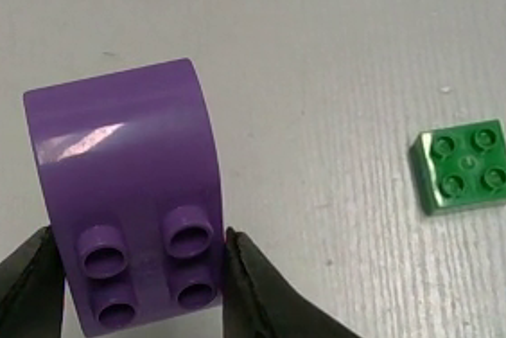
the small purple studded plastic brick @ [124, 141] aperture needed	0.031 m.
